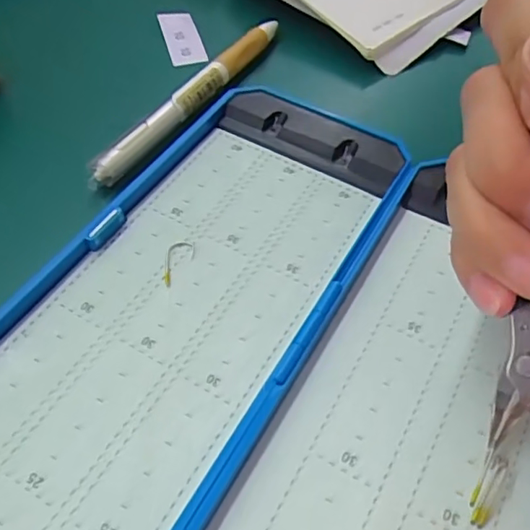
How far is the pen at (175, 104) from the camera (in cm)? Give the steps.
Edge pixels: (92, 182), (276, 21)
Actual span across the view ≈ 11.2 cm
Span in the image = √((276 − 92)² + (182 − 21)²) = 244 px
Focal length ≈ 560 px
Distance from the camera = focal length × actual span / span in the image = 560 × 11.2 / 244 = 25.7 cm
